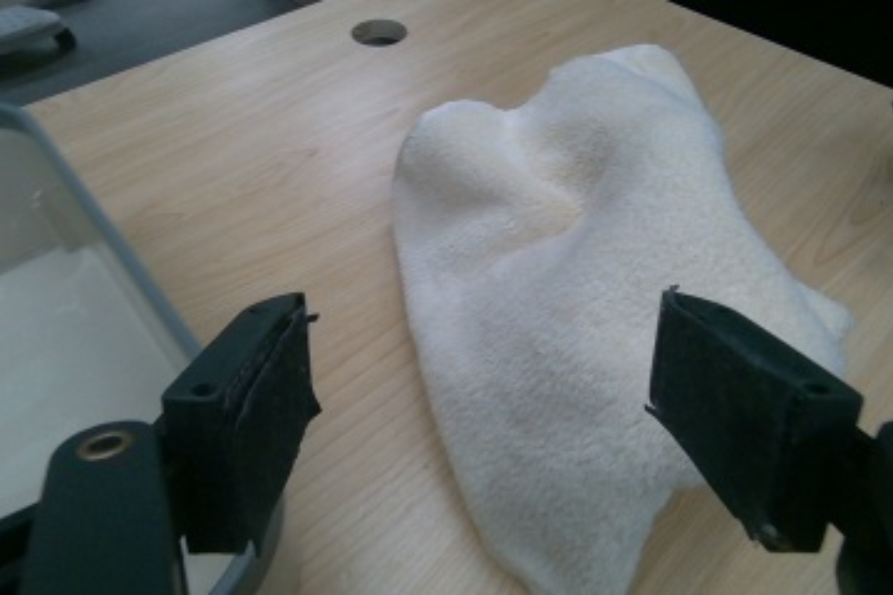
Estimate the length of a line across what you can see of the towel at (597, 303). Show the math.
Actual span ≈ 14.5 cm
Edge pixels: (434, 414), (738, 208)
Span in the image = √((738 − 434)² + (414 − 208)²) = 367 px
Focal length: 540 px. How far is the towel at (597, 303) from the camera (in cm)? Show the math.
Distance from the camera = focal length × actual span / span in the image = 540 × 14.5 / 367 = 21.3 cm
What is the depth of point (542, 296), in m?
0.213
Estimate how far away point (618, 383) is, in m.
0.184
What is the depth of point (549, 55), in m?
0.443
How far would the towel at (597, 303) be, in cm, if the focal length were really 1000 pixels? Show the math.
Distance from the camera = focal length × actual span / span in the image = 1000 × 14.5 / 367 = 39.5 cm
